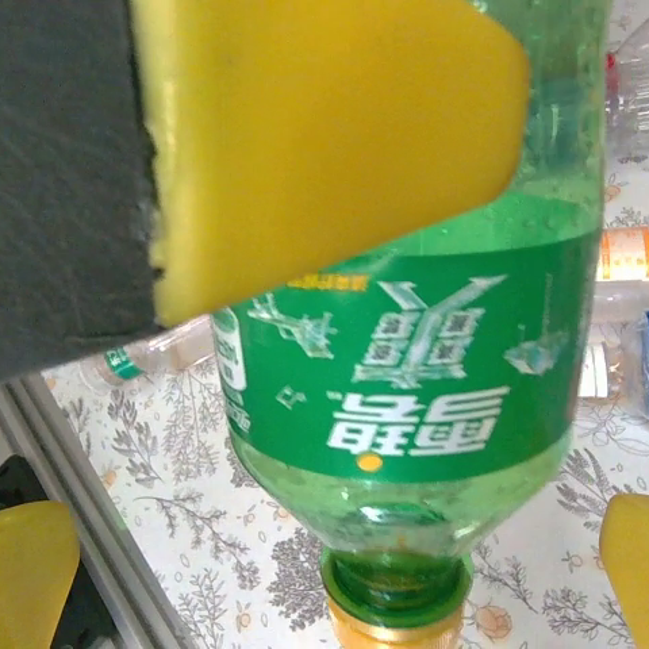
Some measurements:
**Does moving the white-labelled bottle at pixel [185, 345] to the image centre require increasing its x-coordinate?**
yes

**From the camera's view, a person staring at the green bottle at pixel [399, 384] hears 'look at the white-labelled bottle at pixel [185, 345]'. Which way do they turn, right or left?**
left

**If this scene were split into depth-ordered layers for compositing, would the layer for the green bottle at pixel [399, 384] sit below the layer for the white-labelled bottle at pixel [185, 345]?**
no

